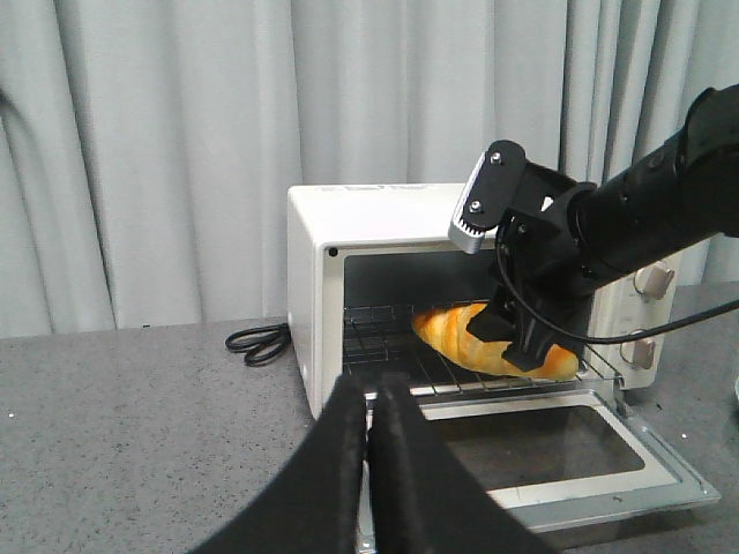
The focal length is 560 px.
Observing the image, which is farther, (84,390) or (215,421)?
(84,390)

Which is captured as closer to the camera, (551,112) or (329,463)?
(329,463)

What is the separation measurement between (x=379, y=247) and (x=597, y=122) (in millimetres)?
510

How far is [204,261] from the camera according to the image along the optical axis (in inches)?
29.08

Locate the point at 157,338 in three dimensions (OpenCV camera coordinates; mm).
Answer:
(-264, 108, 707)

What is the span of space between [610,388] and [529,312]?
25.5cm

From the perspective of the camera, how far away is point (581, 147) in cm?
82.0

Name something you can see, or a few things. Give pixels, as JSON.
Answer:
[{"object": "coiled black cable", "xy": [261, 341]}]

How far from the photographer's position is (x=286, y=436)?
53.5 cm

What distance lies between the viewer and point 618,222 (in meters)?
0.32

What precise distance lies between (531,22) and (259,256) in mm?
477

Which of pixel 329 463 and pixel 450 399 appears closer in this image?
pixel 329 463

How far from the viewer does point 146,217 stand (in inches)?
27.34

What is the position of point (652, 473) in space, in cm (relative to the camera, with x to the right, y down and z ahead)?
(22.5, 17.7, 45.5)

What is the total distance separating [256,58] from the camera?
667 millimetres

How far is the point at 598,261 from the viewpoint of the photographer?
34.0 cm

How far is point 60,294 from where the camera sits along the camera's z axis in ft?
2.31

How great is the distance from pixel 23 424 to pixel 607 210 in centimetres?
54.9
